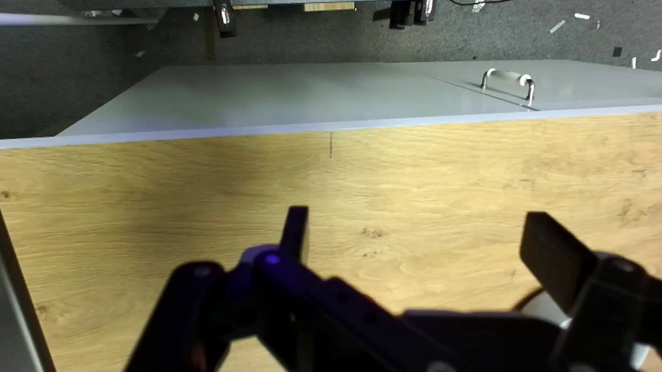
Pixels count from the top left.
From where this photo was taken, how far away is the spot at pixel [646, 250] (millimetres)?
~542 mm
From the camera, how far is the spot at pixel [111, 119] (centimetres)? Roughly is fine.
~51 cm
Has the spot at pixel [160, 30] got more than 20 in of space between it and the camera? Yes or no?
yes
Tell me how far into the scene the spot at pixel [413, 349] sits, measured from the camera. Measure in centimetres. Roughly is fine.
~7 cm
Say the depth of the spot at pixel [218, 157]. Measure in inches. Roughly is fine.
~15 in
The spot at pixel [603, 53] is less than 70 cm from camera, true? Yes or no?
no
